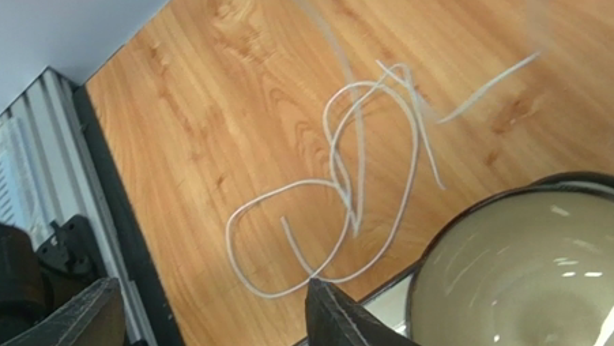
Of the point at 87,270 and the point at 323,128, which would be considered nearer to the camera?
the point at 323,128

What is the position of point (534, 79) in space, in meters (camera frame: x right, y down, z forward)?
(0.139, -0.057, 0.399)

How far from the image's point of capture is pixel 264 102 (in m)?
0.49

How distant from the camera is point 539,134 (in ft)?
1.26

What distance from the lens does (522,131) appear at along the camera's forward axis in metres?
0.39

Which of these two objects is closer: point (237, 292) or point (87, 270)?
point (237, 292)

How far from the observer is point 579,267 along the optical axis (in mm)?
321

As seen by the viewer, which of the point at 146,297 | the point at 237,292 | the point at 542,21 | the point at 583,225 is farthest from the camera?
the point at 146,297

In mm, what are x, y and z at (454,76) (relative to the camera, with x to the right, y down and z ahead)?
(97, -64, 424)

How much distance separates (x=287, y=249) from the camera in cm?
43.4

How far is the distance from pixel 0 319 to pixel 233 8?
0.34 m

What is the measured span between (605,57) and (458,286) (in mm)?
171

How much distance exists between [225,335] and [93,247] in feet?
0.56

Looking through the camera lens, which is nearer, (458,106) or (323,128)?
(458,106)

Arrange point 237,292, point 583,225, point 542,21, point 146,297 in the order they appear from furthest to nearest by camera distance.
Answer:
point 146,297 > point 237,292 > point 542,21 > point 583,225

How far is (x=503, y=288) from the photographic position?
332 mm

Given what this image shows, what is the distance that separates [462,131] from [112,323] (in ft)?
1.06

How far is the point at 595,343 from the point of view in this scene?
1.047 ft

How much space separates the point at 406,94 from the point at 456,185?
0.260 feet

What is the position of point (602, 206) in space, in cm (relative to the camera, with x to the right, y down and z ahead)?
(13.4, 1.6, 29.3)

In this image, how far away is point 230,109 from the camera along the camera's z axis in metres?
0.51

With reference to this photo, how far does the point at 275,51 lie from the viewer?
0.51 m
